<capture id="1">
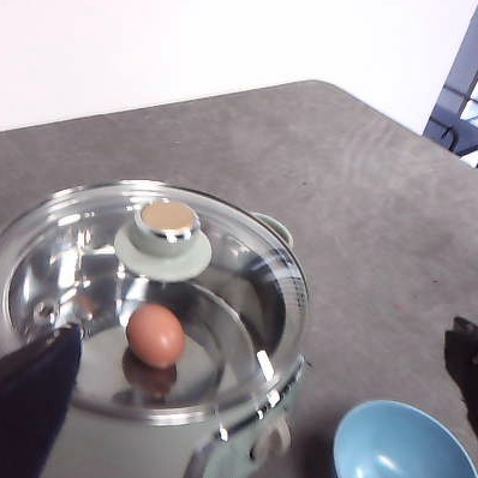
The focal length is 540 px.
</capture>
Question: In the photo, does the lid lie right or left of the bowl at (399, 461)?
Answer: Left.

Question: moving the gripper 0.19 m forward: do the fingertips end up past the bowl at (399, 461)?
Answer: No.

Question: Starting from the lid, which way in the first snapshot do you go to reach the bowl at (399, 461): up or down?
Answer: Down.

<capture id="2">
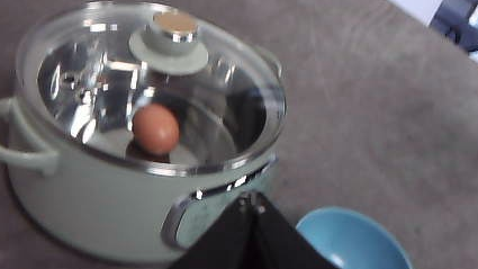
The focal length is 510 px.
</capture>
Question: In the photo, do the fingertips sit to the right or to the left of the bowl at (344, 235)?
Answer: Left.

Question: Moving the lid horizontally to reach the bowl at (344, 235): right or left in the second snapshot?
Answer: Right.

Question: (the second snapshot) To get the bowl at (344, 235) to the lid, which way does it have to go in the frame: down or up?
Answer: Up.

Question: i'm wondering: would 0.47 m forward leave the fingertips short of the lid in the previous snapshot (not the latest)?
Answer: No.

